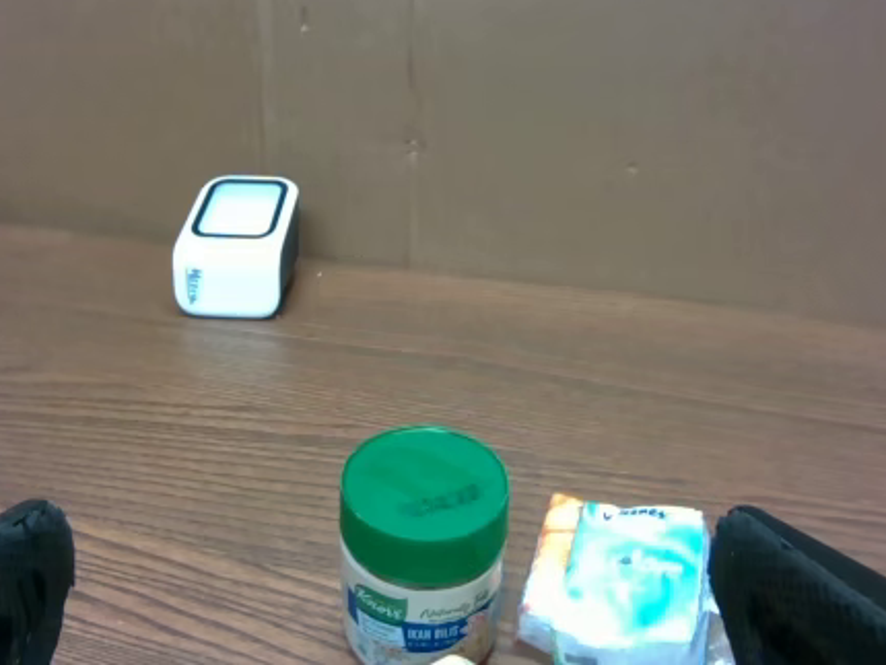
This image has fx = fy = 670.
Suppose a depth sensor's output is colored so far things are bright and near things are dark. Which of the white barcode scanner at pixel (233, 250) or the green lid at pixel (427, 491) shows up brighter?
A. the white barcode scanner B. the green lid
A
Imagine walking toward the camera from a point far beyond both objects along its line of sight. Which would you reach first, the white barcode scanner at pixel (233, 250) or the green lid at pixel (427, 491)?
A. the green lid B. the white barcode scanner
B
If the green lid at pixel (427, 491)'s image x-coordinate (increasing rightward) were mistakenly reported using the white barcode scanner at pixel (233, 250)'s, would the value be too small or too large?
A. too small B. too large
A
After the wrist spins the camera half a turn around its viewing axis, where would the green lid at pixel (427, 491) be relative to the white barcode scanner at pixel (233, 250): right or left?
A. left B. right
A
